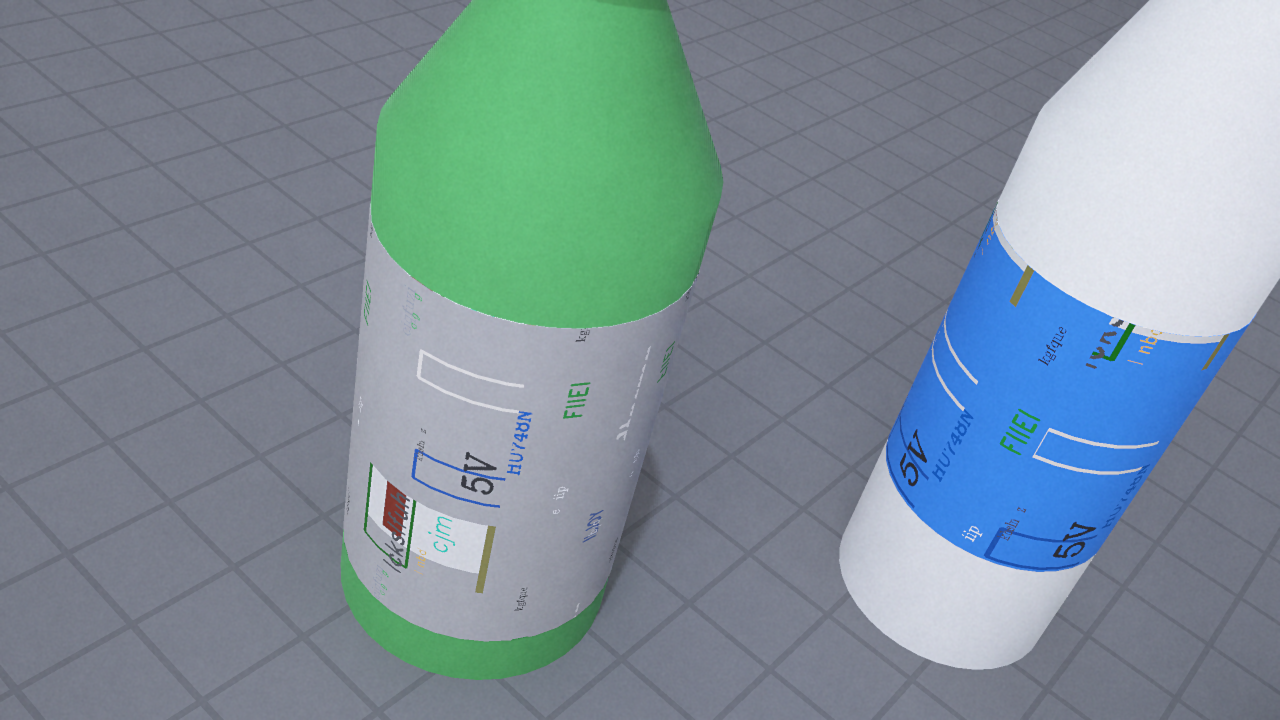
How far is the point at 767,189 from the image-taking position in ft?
1.623

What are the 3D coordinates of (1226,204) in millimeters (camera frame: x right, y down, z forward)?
(113, -30, 234)

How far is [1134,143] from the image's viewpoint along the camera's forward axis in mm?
238

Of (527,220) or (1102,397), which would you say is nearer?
(527,220)

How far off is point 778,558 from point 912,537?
45 mm

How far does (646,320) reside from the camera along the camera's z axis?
0.757 feet

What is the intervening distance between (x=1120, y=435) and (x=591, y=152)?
0.140 meters

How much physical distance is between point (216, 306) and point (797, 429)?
182mm

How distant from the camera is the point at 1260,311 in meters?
0.503

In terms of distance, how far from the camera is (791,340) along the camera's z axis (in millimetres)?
419

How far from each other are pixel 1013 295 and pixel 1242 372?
248 millimetres

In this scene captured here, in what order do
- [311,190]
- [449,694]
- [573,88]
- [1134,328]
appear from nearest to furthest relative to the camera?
[573,88] < [1134,328] < [449,694] < [311,190]

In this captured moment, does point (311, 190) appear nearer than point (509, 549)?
No

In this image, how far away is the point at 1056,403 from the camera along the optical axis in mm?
267

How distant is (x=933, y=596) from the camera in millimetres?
310

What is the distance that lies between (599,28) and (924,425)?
0.460 feet

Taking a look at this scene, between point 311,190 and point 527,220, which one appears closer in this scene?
point 527,220

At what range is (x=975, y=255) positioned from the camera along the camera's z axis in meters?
0.283

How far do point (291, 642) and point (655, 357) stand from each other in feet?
0.381

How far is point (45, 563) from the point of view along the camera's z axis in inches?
11.34

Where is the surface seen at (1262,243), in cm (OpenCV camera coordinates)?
(12.2, -2.3, 23.8)

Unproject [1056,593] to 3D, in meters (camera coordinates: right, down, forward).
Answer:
(0.105, 0.059, 0.309)

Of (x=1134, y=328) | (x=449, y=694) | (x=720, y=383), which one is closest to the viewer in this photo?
(x=1134, y=328)
